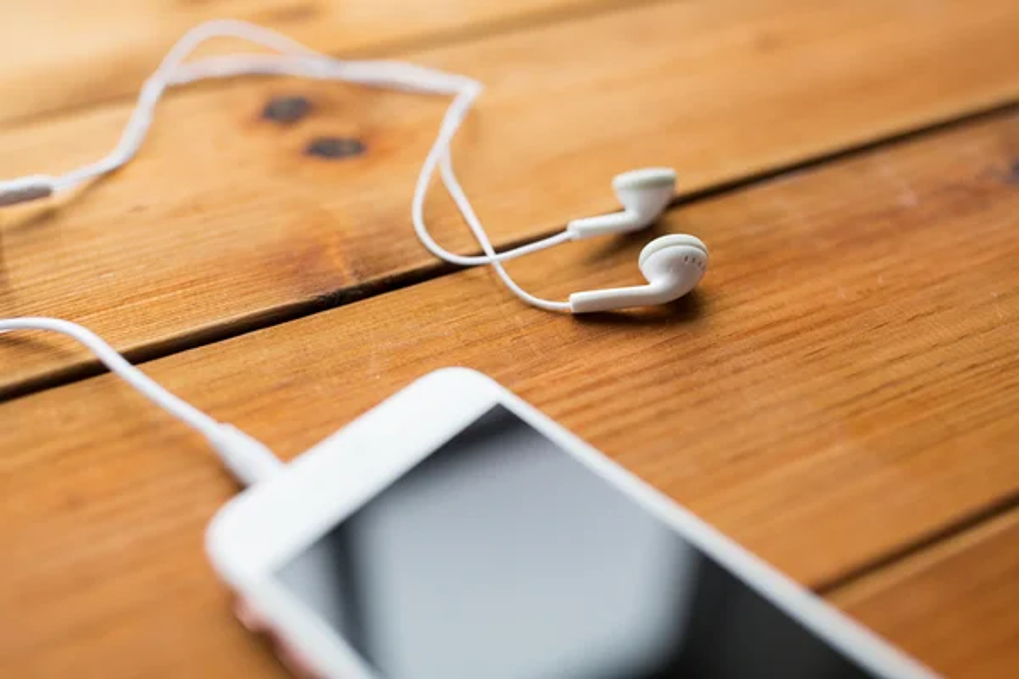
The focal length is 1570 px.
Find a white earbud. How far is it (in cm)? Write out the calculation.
Location: (659, 274)
Opposite edges: (574, 313), (707, 250)
Size in the image = sqrt((707 - 574)^2 + (313 - 250)^2) = 147 px
True size: about 3.4 cm
Distance from the camera = focal length * true size / size in the image = 1570 * 3.4 / 147 = 36.3 cm
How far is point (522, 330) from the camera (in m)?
0.367
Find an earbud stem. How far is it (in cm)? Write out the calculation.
Location: (620, 297)
Opposite edges: (569, 304), (671, 292)
Size in the image = sqrt((671 - 569)^2 + (304 - 292)^2) = 103 px
True size: about 2.4 cm
Distance from the camera = focal length * true size / size in the image = 1570 * 2.4 / 103 = 36.6 cm
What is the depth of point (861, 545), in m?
0.323
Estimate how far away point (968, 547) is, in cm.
32.3
